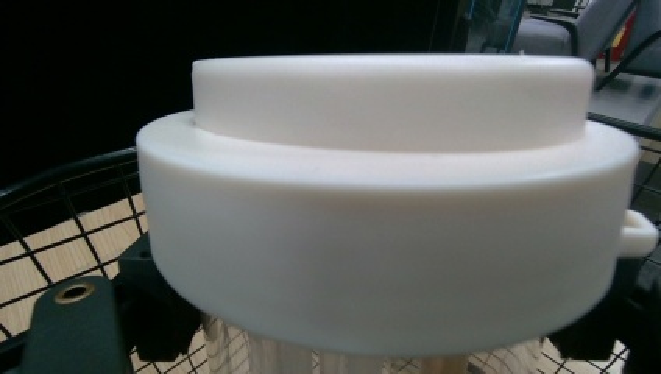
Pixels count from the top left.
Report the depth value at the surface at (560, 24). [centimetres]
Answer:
241.0 centimetres
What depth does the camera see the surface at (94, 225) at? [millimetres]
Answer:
305 millimetres
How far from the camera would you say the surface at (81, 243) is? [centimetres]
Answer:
28.5 centimetres
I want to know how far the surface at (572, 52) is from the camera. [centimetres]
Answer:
239.0 centimetres
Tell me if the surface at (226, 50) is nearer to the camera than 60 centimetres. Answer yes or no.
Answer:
no
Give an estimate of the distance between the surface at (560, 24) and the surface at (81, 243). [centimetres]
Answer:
307.6 centimetres
